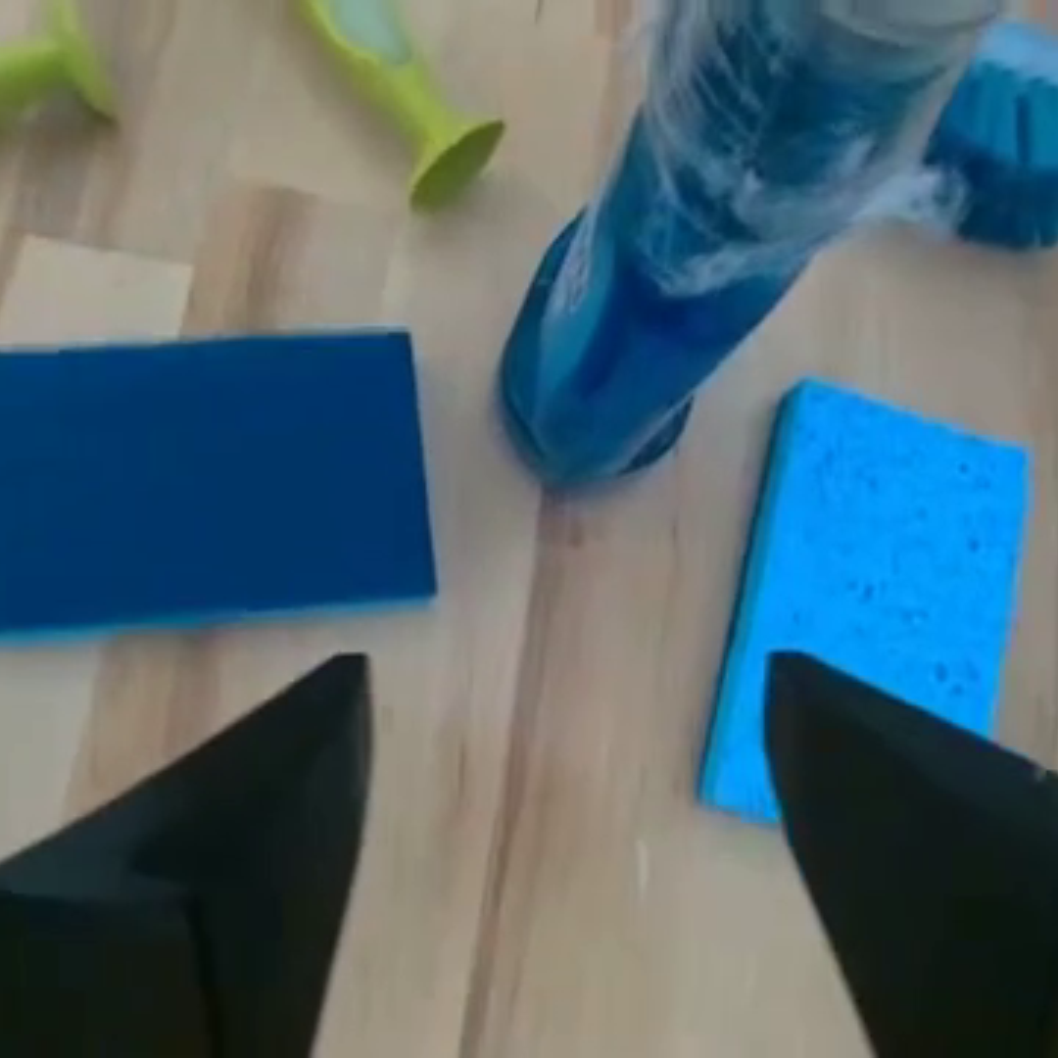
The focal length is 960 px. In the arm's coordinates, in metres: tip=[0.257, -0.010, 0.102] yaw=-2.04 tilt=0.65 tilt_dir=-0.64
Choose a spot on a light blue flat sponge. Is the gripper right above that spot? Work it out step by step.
Light blue flat sponge: pixel (871, 592)
Where the gripper would land: (476, 760)
Gap right in the image ≈ 0.091 m
Gap up in the image ≈ 0.037 m
Image right, in the arm's axes = (cos(yaw), sin(yaw)) = (cos(-2.04), sin(-2.04)) = (-0.452, -0.892)
Image up, in the arm's axes = (-sin(yaw), cos(yaw)) = (0.892, -0.452)
Move = gap right * image right + gap up * image up = 0.091 * (-0.452, -0.892) + 0.037 * (0.892, -0.452) = (-0.008, -0.098) m
Goal = tip + move = (0.257, -0.010) + (-0.008, -0.098) = (0.249, -0.108) m
Distance to move = sqrt((-0.008)^2 + (-0.098)^2) = 0.098 m
Lined up (within 0.02 m)? 0.098 >= 0.02, so no
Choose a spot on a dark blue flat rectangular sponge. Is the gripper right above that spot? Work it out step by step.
Dark blue flat rectangular sponge: pixel (183, 477)
Where the gripper would land: (476, 760)
Gap right in the image ≈ -0.066 m
Gap up in the image ≈ 0.060 m
Image right, in the arm's axes = (cos(yaw), sin(yaw)) = (cos(-2.04), sin(-2.04)) = (-0.452, -0.892)
Image up, in the arm's axes = (-sin(yaw), cos(yaw)) = (0.892, -0.452)
Move = gap right * image right + gap up * image up = -0.066 * (-0.452, -0.892) + 0.060 * (0.892, -0.452) = (0.083, 0.032) m
Goal = tip + move = (0.257, -0.010) + (0.083, 0.032) = (0.340, 0.022) m
Distance to move = sqrt(0.083^2 + 0.032^2) = 0.089 m
Lined up (within 0.02 m)? 0.089 >= 0.02, so no
